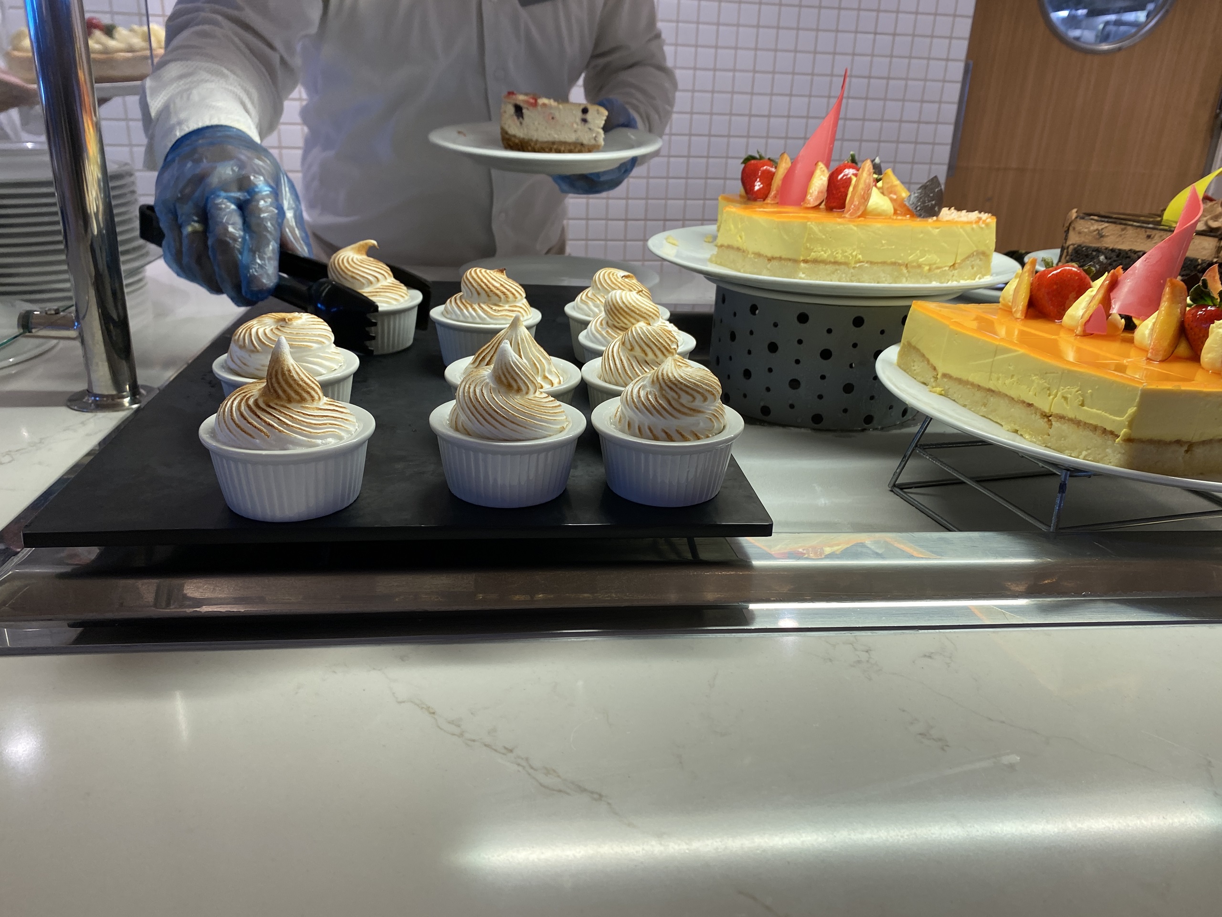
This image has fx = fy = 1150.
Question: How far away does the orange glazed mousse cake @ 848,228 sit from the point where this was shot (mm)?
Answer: 923 millimetres

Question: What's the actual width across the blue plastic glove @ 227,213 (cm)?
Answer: 13.3 centimetres

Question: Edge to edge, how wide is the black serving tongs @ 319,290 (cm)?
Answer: 3.9 centimetres

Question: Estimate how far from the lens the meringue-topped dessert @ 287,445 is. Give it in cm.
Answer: 65.8 centimetres

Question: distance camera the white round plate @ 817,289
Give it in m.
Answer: 0.823 metres

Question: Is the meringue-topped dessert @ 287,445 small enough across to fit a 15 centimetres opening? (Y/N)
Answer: Y

